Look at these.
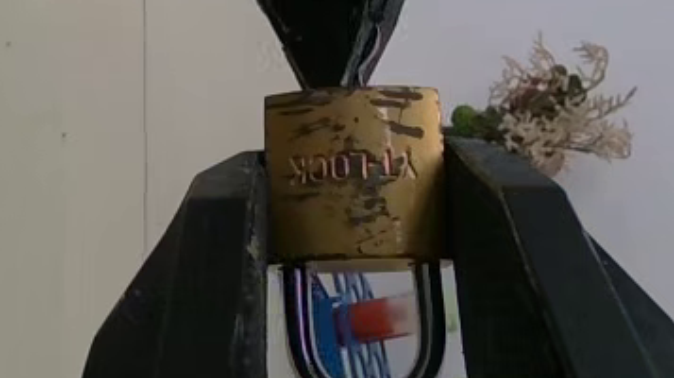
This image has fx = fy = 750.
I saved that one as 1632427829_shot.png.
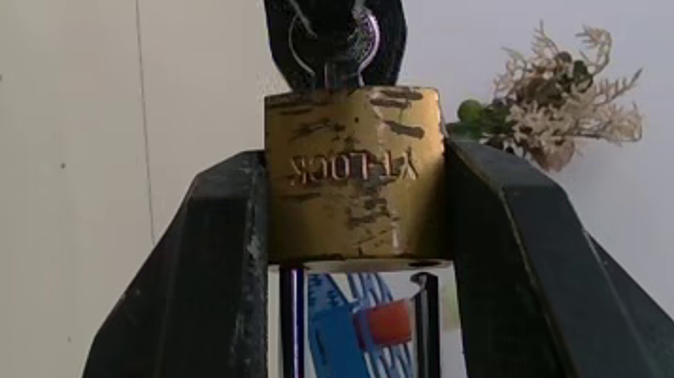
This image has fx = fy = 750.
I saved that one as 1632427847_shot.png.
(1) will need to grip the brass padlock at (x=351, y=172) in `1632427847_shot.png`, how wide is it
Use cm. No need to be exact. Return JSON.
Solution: {"answer_cm": 2}
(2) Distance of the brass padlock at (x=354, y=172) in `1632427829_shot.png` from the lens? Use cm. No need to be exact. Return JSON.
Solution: {"answer_cm": 9}
